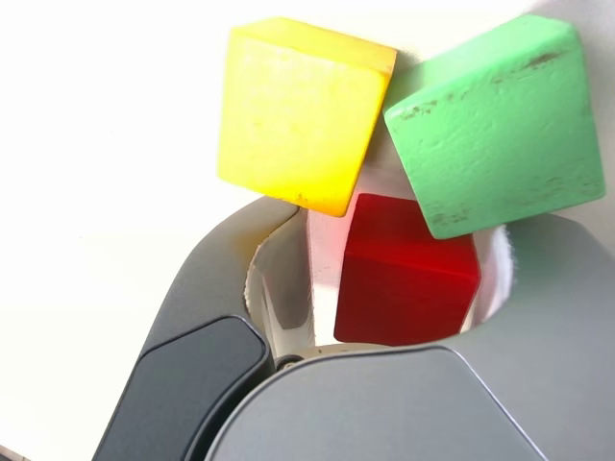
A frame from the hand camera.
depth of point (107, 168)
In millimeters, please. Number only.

168

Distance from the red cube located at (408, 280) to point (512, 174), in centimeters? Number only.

3.9

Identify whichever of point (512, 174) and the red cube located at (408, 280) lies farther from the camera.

red cube located at (408, 280)

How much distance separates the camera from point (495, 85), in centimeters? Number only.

7.6

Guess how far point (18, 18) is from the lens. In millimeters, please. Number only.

138

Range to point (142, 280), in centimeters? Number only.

20.6

